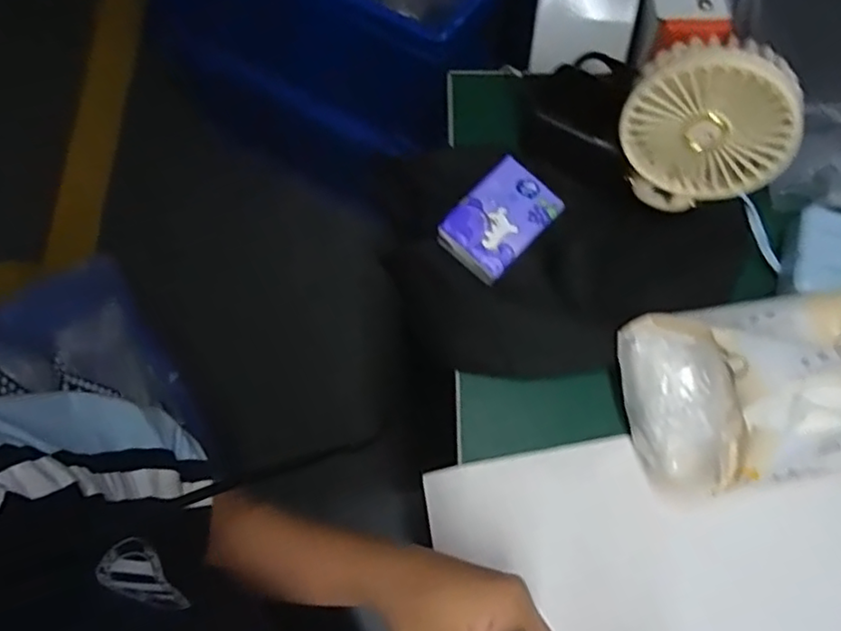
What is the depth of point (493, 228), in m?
0.43
